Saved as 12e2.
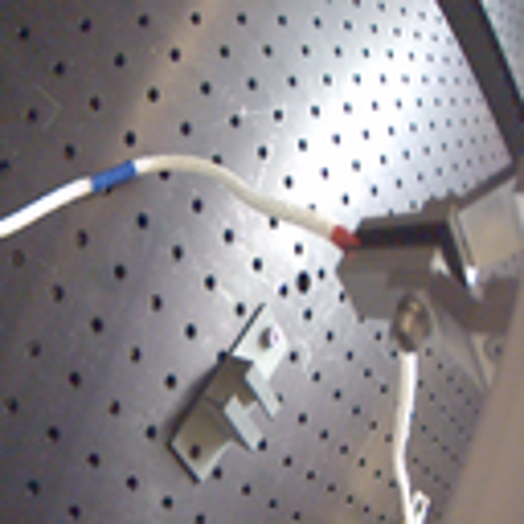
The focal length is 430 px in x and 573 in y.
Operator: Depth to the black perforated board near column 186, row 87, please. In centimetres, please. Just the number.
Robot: 24.1
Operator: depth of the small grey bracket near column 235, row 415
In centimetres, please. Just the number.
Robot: 22.6
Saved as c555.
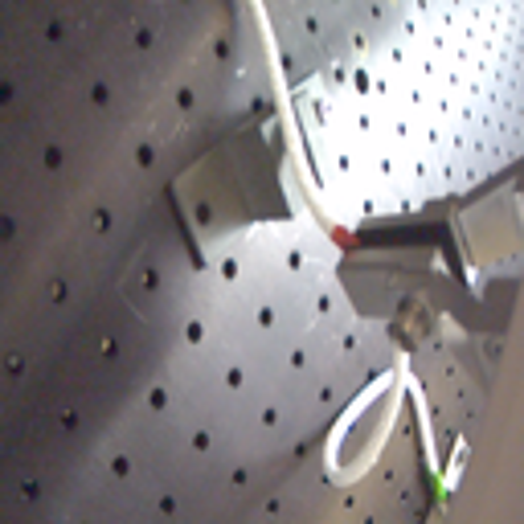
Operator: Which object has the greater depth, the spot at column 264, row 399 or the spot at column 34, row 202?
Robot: spot at column 264, row 399
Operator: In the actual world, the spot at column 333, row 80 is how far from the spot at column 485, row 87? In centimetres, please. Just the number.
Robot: 17.2
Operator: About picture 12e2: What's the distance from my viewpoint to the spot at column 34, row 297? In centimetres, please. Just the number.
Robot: 19.2
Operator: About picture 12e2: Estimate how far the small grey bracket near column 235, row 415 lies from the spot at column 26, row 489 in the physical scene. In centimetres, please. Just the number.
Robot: 11.6
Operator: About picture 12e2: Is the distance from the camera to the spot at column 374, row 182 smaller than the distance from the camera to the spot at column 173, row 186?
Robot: no
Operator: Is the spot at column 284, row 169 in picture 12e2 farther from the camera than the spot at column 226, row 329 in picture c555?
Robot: yes
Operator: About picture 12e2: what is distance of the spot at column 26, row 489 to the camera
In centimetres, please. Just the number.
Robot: 18.6
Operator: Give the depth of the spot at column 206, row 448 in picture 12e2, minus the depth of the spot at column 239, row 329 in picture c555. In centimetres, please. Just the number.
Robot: 7.2
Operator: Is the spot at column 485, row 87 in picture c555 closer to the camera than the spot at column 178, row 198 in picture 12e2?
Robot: no
